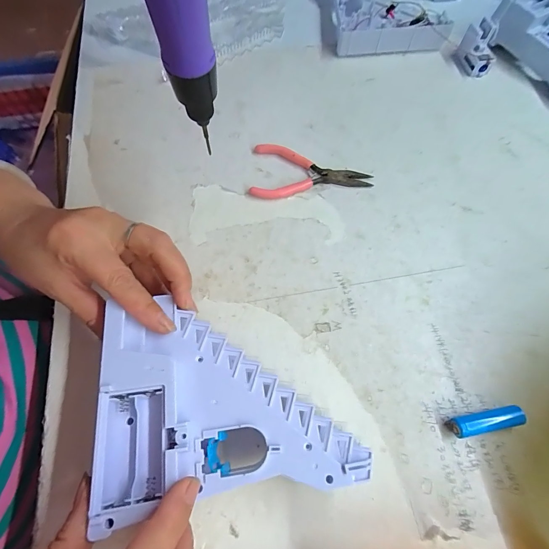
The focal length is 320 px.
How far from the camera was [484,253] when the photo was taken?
297 millimetres

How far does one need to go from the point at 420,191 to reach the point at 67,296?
1.045 feet

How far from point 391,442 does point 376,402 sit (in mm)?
28

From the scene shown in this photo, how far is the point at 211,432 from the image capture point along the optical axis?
0.654 feet

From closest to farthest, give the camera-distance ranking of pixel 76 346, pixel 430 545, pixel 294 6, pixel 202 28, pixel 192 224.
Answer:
pixel 202 28 < pixel 430 545 < pixel 76 346 < pixel 192 224 < pixel 294 6

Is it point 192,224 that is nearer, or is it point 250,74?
point 192,224

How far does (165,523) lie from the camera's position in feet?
0.505

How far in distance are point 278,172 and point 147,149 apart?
0.141 m

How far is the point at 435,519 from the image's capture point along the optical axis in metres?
0.217

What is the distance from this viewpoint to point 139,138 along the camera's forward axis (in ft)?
1.131

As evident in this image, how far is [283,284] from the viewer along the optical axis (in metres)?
0.283

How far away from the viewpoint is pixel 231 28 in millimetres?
401

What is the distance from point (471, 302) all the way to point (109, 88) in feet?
1.442

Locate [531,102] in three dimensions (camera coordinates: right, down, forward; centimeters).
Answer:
(29.7, -19.8, 37.3)

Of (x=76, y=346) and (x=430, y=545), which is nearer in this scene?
(x=430, y=545)

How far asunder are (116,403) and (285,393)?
107mm

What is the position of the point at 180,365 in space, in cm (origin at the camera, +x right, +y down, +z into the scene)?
(-6.3, 6.1, 21.5)

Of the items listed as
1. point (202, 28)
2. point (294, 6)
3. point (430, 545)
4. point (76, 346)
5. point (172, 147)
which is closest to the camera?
point (202, 28)

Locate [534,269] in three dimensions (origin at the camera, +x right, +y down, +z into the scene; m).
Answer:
(0.233, -0.005, 0.290)

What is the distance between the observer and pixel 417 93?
36.9 centimetres

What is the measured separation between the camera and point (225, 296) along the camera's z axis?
0.911 ft

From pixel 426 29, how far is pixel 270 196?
0.287 meters

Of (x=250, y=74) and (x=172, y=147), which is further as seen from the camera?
(x=250, y=74)
